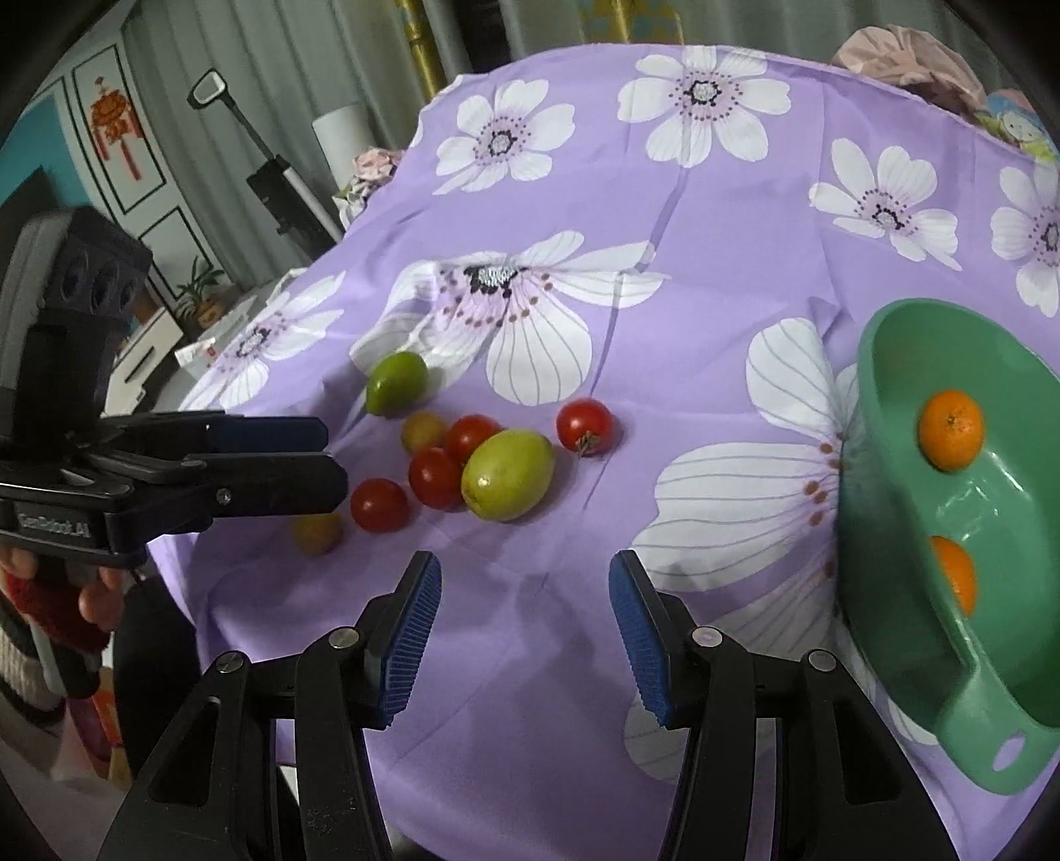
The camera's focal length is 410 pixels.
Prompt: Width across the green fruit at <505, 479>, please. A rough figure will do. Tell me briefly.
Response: Somewhere near 3 cm.

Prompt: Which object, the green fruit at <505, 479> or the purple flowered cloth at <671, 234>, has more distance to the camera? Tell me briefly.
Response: The purple flowered cloth is the more distant one.

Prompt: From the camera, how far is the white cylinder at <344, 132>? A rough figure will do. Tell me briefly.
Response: Depth: 75 cm.

